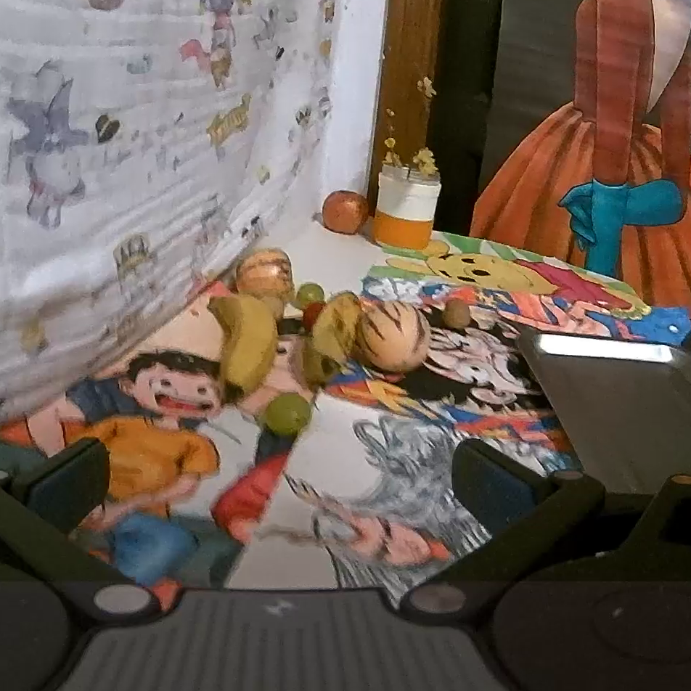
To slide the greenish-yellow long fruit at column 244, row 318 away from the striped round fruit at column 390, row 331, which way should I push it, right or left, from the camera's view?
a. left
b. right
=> a.
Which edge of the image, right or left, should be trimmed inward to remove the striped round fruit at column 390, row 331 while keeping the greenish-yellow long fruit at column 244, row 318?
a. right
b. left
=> a.
